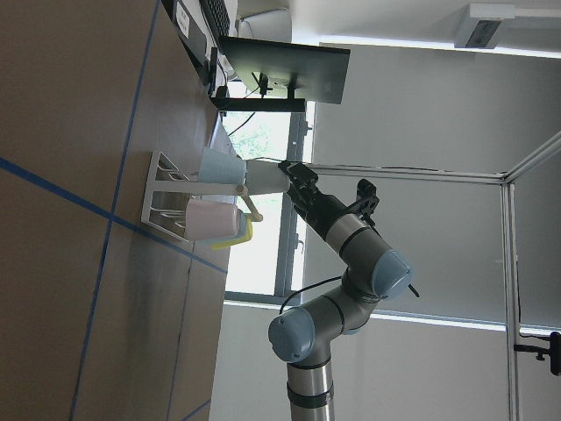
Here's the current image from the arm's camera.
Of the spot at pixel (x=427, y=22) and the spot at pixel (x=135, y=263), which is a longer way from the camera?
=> spot at pixel (x=427, y=22)
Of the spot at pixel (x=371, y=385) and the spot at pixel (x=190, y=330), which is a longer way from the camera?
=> spot at pixel (x=371, y=385)
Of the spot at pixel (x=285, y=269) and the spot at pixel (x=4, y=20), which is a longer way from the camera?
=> spot at pixel (x=285, y=269)
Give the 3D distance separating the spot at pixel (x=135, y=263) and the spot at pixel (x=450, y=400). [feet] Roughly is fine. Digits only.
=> 7
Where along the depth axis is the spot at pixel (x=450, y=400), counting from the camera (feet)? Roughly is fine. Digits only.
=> 7
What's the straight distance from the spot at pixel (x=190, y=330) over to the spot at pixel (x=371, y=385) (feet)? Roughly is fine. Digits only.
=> 5
